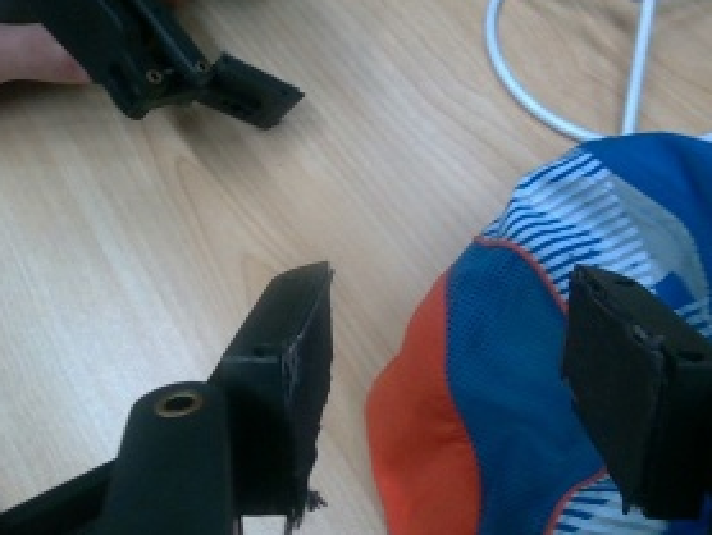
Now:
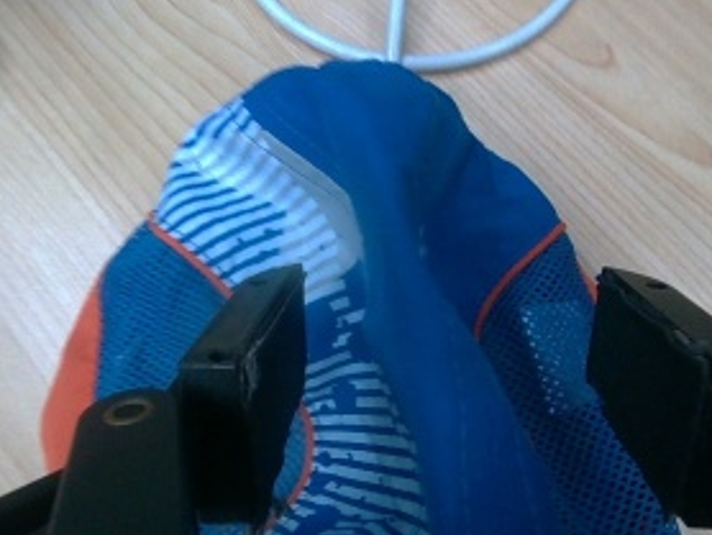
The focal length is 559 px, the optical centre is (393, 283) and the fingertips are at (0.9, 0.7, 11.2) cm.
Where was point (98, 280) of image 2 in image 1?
[441, 281]
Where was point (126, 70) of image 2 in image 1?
[412, 138]
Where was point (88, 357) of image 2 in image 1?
[434, 339]
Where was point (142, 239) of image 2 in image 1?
[484, 252]
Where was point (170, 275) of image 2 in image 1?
[514, 278]
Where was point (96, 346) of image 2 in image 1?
[443, 331]
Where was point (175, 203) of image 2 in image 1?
[521, 226]
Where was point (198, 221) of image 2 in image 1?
[541, 239]
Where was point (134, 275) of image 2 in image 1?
[480, 277]
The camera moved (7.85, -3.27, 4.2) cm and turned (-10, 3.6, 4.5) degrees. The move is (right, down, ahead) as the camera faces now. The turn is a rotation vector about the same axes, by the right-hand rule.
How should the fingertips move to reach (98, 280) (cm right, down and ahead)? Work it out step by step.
In image 1: (441, 281)
Lens distortion: small
Corrected for the turn = (441, 281) rotated by (10, -3.6, -4.5) degrees = (402, 180)
Parallax in x = 402 - 98 = 304 px
Pixels from centre = 402 - 393 = 9 px
Depth = (focal length · move right - pixels from centre · move ahead) / parallax = (559 · 7.85 - 9 · 4.2) / 304 = (4388.15 - 37.8) / 304 = 4350.35 / 304 = 14.3 cm
Right of the camera = (x - centre x) · depth / focal length = (98 - 393) · 14.3 / 559 = -7.5 cm
Down from the camera = (y - centre y) · depth / focal length = (280 - 283) · 14.3 / 559 = -0.1 cm
Offset = (right, down, depth) - fingertips = (-7.5, -0.1, 14.3) - (0.9, 0.7, 11.2) = (-8.4, -0.8, 3.1) cm
Is that point where the fingertips would close? no
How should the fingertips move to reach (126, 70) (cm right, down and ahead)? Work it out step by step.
In image 1: (412, 138)
Lens distortion: small
Corrected for the turn = (412, 138) rotated by (10, -3.6, -4.5) degrees = (361, 28)
Parallax in x = 361 - 126 = 235 px
Pixels from centre = 361 - 393 = -32 px
Depth = (focal length · move right - pixels from centre · move ahead) / parallax = (559 · 7.85 - (-32) · 4.2) / 235 = (4388.15 - (-134.4)) / 235 = 4522.55 / 235 = 19.2 cm
Right of the camera = (x - centre x) · depth / focal length = (126 - 393) · 19.2 / 559 = -9.2 cm
Down from the camera = (y - centre y) · depth / focal length = (70 - 283) · 19.2 / 559 = -7.3 cm
Offset = (right, down, depth) - fingertips = (-9.2, -7.3, 19.2) - (0.9, 0.7, 11.2) = (-10.1, -8.0, 8.0) cm
Is that point where the fingertips would close? no
